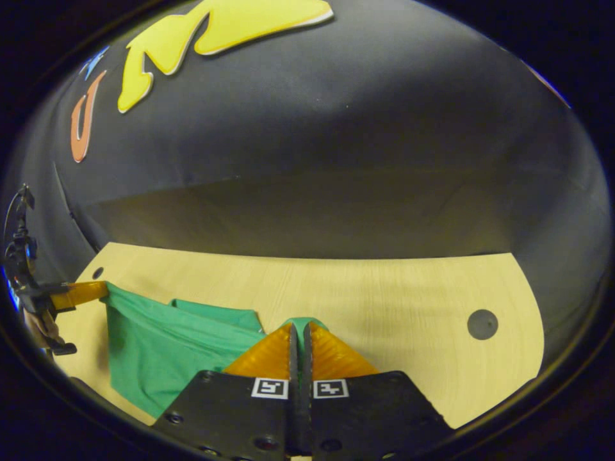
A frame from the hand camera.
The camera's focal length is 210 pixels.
In camera coordinates, the spot at (236, 256) has a depth of 35.2 centimetres.
Along the depth axis, the spot at (180, 318) lies beyond the spot at (331, 372) by 14.5 centimetres.
Comparing the spot at (400, 372) with the spot at (438, 301), the object at greater depth is the spot at (438, 301).
The scene depth at the shirt at (167, 352) is 17.7 centimetres.
